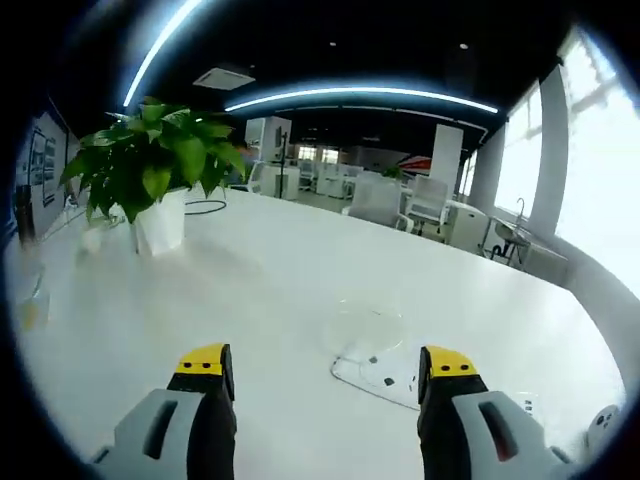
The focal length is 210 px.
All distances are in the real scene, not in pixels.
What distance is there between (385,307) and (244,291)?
8.35 inches

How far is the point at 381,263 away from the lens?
0.446 metres

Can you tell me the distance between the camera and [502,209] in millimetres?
2374

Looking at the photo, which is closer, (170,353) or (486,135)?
(170,353)

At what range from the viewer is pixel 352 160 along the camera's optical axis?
15.407 ft

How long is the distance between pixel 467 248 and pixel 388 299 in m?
2.508

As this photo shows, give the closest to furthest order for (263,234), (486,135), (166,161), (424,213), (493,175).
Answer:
(166,161) → (263,234) → (424,213) → (493,175) → (486,135)

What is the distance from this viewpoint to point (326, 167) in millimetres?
4314

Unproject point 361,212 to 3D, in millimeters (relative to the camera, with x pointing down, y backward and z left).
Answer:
(-383, -2296, -342)

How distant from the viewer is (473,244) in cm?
217.4

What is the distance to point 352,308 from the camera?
293mm

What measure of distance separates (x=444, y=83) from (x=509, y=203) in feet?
6.814

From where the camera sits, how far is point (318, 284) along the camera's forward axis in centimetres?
34.2

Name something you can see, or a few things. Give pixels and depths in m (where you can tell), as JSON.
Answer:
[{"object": "leafy plant", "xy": [151, 160]}, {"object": "white pot", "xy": [160, 221], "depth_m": 0.305}, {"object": "white table", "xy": [281, 290], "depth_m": 0.312}, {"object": "flat clear sheet", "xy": [385, 372]}]

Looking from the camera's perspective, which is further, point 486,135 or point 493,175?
point 486,135

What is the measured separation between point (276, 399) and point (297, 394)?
0.020 m

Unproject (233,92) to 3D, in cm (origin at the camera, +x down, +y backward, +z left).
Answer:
(-333.9, -329.3, 209.0)

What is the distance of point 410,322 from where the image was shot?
272 mm
